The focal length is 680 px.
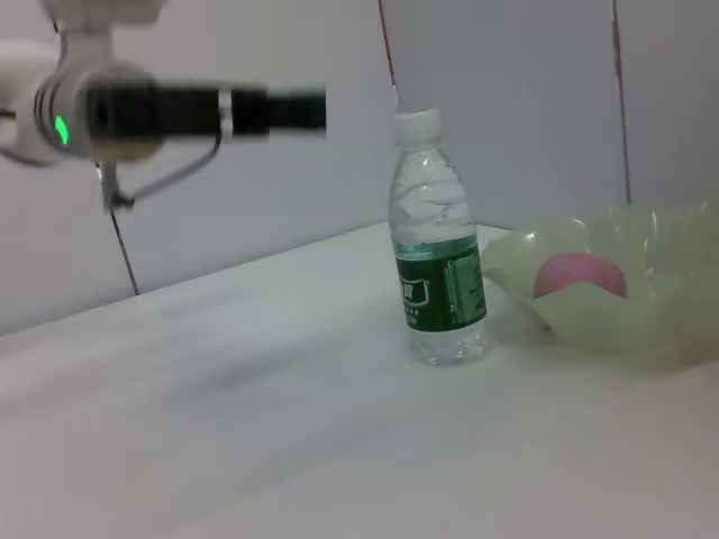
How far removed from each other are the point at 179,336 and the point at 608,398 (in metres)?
0.414

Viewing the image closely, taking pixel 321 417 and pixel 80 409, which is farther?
pixel 80 409

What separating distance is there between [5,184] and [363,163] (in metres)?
0.445

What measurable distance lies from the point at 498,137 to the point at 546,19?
152 millimetres

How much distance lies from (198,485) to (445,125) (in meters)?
0.595

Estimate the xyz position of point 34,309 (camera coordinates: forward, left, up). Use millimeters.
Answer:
(806, 390, -45)

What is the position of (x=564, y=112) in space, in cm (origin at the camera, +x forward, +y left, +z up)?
(68.0, -19.6, 15.7)

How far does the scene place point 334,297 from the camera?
691 mm

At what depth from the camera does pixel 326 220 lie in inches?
37.39

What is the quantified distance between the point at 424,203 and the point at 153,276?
0.511 meters

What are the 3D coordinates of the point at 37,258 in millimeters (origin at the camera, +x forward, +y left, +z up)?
(797, 382, 14)

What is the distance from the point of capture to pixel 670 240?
0.566 m

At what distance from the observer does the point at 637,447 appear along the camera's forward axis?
14.04 inches

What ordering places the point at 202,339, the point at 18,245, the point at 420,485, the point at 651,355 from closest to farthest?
the point at 420,485
the point at 651,355
the point at 202,339
the point at 18,245

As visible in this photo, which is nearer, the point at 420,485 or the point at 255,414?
the point at 420,485

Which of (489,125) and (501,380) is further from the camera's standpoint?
(489,125)

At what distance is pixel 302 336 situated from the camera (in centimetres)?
60.1

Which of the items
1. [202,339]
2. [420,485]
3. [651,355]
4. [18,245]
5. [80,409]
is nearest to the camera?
[420,485]

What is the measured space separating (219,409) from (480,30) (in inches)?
19.86

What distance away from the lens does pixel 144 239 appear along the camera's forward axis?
0.848 m

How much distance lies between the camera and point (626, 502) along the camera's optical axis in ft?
1.040

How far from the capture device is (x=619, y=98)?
24.22 inches

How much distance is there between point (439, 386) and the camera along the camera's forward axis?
0.461m
